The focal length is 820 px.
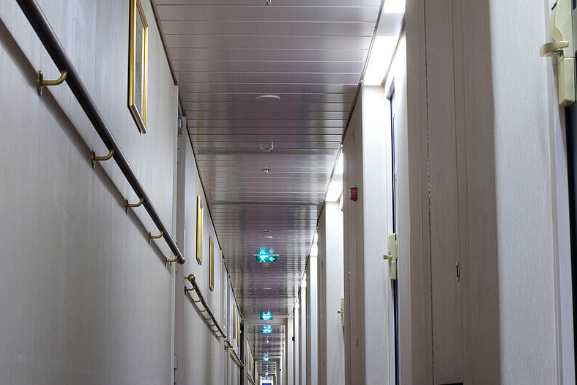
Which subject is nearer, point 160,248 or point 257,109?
point 160,248

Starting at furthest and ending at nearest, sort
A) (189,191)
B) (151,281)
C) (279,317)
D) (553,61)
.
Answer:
1. (279,317)
2. (189,191)
3. (151,281)
4. (553,61)

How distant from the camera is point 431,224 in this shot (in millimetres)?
4236

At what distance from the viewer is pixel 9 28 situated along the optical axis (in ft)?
7.80

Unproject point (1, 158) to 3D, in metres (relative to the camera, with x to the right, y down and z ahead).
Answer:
(-0.81, -0.10, 2.28)

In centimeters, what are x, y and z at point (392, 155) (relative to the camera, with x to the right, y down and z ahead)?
(95, -34, 756)

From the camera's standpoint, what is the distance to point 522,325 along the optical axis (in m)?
2.97

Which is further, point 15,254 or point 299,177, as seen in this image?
point 299,177

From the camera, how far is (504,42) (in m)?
3.15

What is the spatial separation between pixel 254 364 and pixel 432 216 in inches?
1587

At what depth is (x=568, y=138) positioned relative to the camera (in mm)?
3075

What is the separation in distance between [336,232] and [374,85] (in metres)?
4.50

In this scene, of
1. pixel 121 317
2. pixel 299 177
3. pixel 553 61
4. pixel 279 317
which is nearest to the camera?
pixel 553 61

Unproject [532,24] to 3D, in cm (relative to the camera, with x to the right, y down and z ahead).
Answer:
(94, -64, 319)

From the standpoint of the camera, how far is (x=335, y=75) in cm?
750

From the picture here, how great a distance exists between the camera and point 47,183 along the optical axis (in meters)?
2.84

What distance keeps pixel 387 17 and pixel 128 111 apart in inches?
91.1

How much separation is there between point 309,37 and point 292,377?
72.3ft

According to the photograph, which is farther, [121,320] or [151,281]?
[151,281]

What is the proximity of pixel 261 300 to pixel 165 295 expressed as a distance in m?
17.4

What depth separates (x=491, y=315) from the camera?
3.07 metres

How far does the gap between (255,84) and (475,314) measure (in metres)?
4.78

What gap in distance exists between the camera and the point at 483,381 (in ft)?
10.4
